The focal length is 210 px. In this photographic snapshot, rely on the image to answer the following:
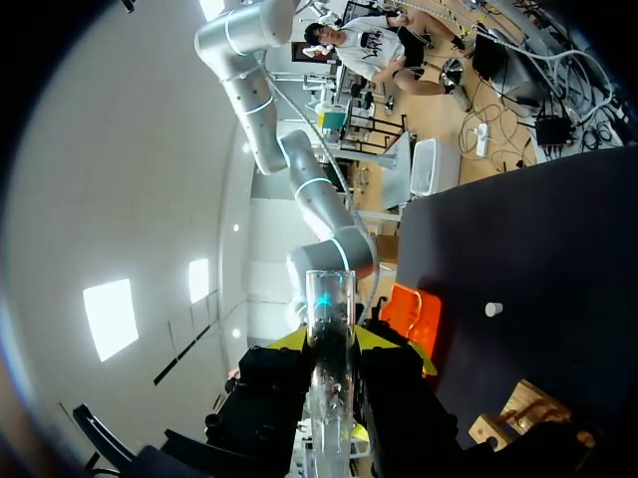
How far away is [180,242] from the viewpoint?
2232 millimetres

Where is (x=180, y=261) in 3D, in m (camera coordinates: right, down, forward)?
(-1.917, 0.155, 2.246)

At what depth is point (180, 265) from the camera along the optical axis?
224.9 cm

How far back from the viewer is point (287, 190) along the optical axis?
5222mm

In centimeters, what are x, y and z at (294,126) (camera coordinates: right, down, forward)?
(-95.6, -336.8, 506.4)

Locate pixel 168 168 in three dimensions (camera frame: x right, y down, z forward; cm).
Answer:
(-180.3, -90.8, 174.3)

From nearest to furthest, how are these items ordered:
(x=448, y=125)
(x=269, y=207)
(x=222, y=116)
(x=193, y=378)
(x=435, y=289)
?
(x=435, y=289) → (x=448, y=125) → (x=193, y=378) → (x=222, y=116) → (x=269, y=207)

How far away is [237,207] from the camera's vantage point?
164.94 inches

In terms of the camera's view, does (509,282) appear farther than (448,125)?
No

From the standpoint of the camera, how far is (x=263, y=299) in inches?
204.15

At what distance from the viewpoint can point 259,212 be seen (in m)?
5.133

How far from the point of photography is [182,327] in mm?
2180

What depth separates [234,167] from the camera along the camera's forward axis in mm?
3691

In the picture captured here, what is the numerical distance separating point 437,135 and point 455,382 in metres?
1.898

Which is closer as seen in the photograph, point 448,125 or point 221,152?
point 448,125

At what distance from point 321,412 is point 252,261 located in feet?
17.619

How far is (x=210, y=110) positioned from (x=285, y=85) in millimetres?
3682

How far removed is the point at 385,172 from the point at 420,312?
246.5cm

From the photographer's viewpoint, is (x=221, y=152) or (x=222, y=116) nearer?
(x=222, y=116)

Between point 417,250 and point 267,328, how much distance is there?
18.021 ft

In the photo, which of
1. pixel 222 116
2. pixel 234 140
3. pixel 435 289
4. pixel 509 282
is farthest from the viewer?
pixel 234 140

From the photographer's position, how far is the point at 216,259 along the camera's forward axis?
11.435ft

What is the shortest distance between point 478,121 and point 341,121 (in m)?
1.593
